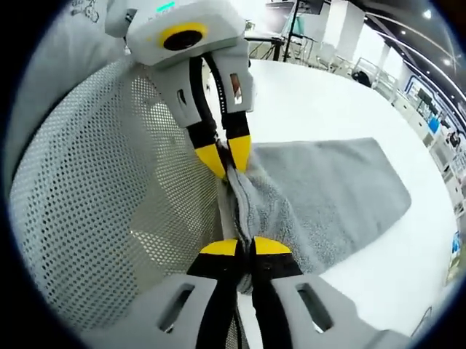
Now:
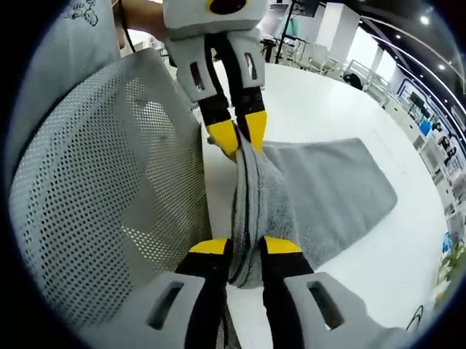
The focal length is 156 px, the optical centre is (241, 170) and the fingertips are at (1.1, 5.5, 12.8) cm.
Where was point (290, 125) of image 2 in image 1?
[300, 123]
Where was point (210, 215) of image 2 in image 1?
[221, 216]
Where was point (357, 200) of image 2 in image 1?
[369, 200]
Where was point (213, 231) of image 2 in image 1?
[224, 232]
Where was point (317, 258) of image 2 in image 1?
[328, 258]
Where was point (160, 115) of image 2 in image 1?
[167, 117]
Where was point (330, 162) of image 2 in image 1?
[343, 161]
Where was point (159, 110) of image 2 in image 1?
[166, 112]
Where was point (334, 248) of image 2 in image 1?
[345, 249]
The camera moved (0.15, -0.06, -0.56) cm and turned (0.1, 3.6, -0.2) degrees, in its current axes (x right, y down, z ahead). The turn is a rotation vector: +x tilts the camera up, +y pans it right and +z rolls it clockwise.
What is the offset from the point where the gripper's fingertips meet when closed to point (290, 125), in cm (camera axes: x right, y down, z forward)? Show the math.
In image 1: (300, 123)
Lens distortion: small
Corrected for the turn = (300, 123) rotated by (-0.1, -3.6, 0.2) degrees = (289, 124)
Disparity in x = 289 - 290 = -1 px, too small to triangulate
Estimated depth ≈ 29.5 cm
Right of the camera ≈ 10.0 cm
Down from the camera ≈ -9.2 cm
Offset = (right, down, depth) - fingertips = (10.0, -9.2, 29.5) - (1.1, 5.5, 12.8) = (8.9, -14.7, 16.7) cm
If I closed now, would that point be between the fingertips? no
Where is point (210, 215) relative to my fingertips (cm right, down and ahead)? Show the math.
In image 1: (221, 216)
Lens distortion: small
Corrected for the turn = (221, 216) rotated by (-0.1, -3.6, 0.2) degrees = (211, 217)
Disparity in y = 217 - 215 = 2 px, too small to triangulate
Estimated depth ≈ 17.4 cm
Right of the camera ≈ -3.6 cm
Down from the camera ≈ 5.3 cm
Offset = (right, down, depth) - fingertips = (-3.6, 5.3, 17.4) - (1.1, 5.5, 12.8) = (-4.7, -0.2, 4.6) cm
If I closed now, would that point be between the fingertips? no
